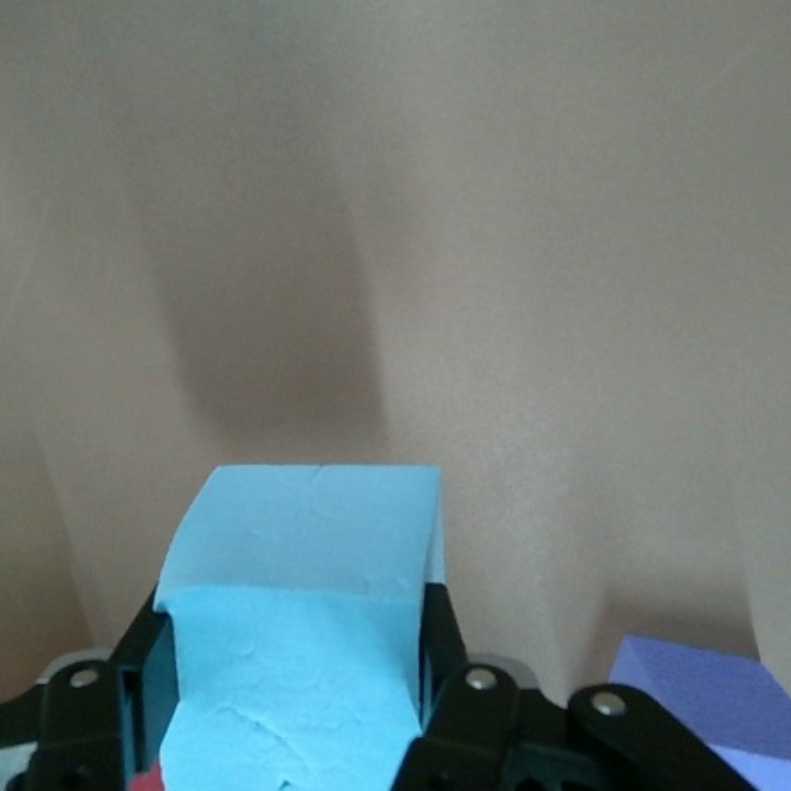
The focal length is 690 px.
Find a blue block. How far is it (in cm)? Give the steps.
Pixel: (296, 570)
Endpoints: (177, 634), (417, 634)
Span in pixels = 417 - 177 = 240 px
Real span ≈ 4.8 cm
Distance = focal length × real span / span in pixels = 690 × 4.8 / 240 = 13.8 cm
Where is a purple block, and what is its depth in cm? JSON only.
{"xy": [724, 695], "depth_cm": 26.0}
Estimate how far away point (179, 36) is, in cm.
24.3
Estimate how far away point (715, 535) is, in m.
0.276
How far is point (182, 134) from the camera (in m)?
0.251
